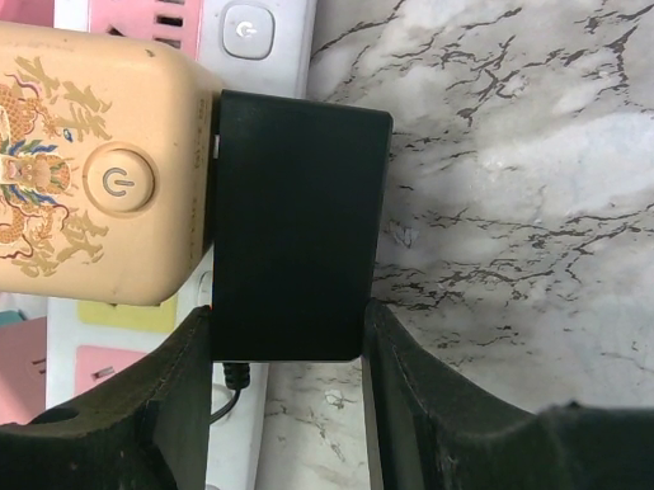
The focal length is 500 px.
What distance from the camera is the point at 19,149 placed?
104 mm

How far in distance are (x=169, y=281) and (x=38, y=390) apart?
0.15 m

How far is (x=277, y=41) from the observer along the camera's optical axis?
6.02 inches

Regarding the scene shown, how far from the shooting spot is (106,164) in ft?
0.34

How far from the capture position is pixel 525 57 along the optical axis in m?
0.14

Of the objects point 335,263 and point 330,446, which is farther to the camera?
point 330,446

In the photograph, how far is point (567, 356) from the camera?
0.14m

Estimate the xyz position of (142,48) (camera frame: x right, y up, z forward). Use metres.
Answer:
(-0.039, 0.041, 0.104)

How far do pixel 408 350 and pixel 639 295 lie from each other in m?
0.07

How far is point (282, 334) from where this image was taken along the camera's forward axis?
0.464ft

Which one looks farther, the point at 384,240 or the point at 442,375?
the point at 384,240

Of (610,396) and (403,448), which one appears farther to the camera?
(610,396)

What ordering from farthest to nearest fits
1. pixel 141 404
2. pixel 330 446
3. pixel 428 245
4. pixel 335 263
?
pixel 330 446 → pixel 428 245 → pixel 335 263 → pixel 141 404

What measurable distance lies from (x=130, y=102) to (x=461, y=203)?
10.0 cm

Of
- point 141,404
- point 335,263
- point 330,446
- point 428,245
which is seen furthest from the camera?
point 330,446

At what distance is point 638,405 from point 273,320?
0.10m

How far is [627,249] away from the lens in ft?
0.44

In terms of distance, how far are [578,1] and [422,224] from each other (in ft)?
0.24

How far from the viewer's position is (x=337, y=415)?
7.42 inches

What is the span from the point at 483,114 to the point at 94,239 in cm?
11.3

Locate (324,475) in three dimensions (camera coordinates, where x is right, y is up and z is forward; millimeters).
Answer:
(-1, -91, 195)

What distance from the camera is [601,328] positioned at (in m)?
0.14

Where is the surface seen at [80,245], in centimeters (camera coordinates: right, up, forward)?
(-5.4, 0.0, 10.8)
